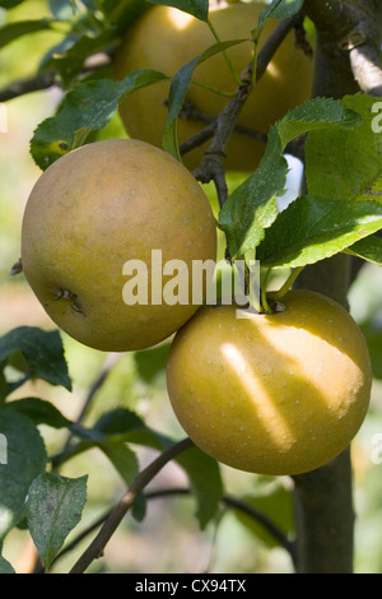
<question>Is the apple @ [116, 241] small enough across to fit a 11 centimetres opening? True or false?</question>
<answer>True</answer>
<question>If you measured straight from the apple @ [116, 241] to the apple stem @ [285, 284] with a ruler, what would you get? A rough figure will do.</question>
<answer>~7 centimetres</answer>
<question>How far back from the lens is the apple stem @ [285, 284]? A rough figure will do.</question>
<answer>~49 centimetres</answer>
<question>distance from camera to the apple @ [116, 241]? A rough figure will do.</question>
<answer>~45 centimetres</answer>
